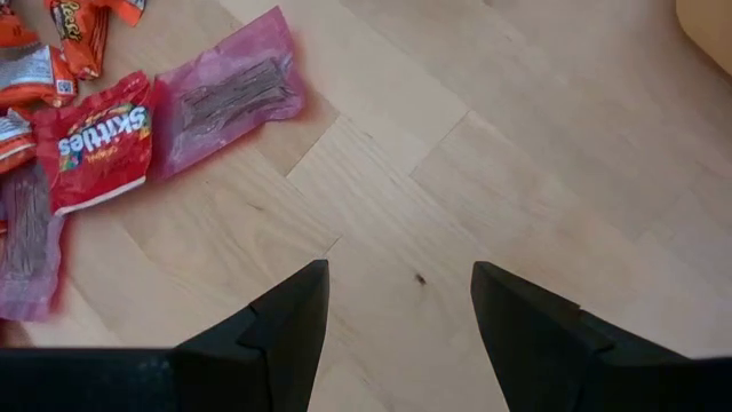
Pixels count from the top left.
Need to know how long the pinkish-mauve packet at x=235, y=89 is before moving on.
3.7 inches
